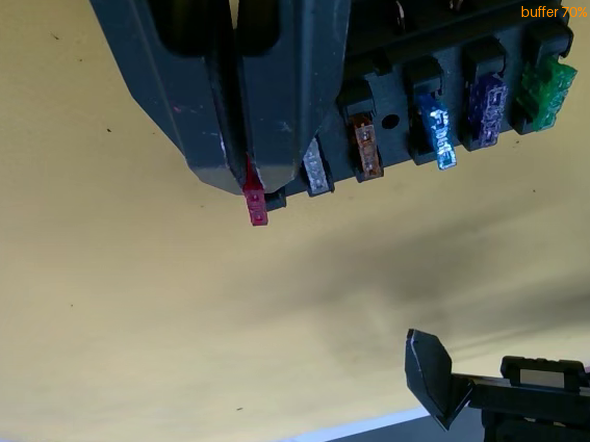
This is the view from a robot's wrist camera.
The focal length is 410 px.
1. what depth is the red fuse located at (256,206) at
~4.7 in.
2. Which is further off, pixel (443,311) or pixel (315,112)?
Pixel (443,311).
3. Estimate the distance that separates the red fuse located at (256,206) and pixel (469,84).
~2.7 in.
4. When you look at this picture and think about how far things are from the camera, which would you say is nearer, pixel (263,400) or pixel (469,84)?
Pixel (469,84).
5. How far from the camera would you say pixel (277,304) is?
~9.6 in.
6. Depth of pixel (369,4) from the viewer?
~4.6 in.
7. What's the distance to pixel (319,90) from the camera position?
~2.6 in.
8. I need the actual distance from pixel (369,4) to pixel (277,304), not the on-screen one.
~6.8 in.
